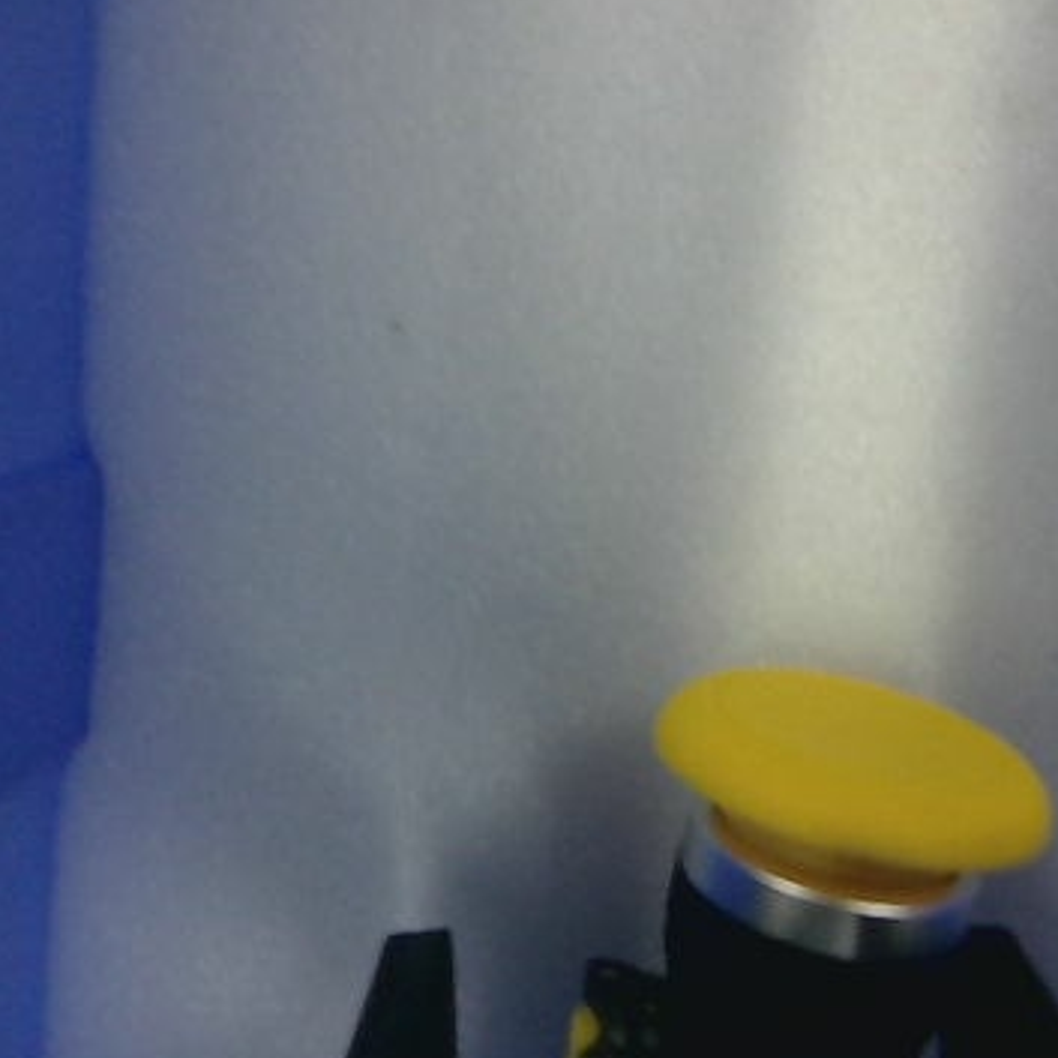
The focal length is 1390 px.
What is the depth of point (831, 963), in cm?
13.5
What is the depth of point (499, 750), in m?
0.170
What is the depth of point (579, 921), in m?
0.172
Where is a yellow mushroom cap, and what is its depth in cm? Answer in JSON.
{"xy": [849, 771], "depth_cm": 14.6}
